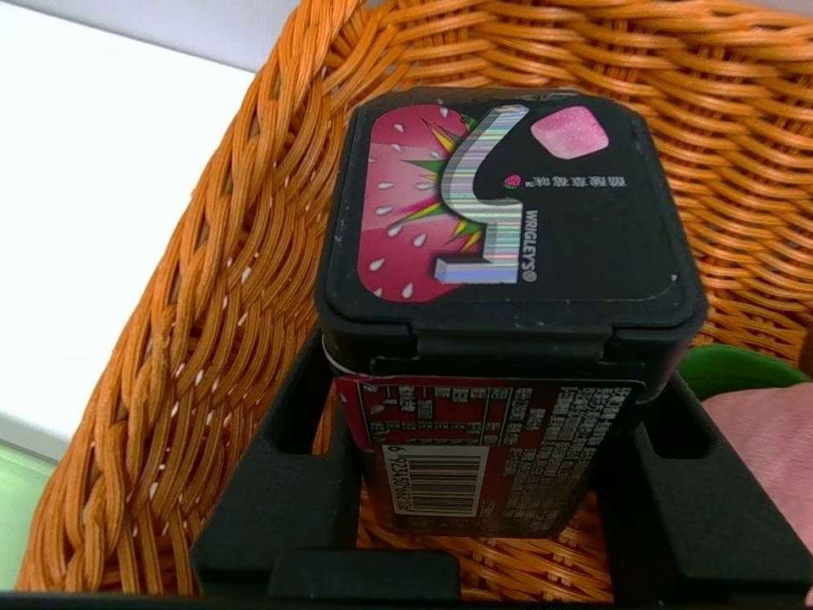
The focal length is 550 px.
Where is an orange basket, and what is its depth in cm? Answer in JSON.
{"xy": [798, 108], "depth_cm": 13.7}
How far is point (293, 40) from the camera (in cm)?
12.5
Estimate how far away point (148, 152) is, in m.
0.22
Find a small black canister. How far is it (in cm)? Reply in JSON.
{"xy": [511, 297], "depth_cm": 7.2}
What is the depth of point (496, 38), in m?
0.14
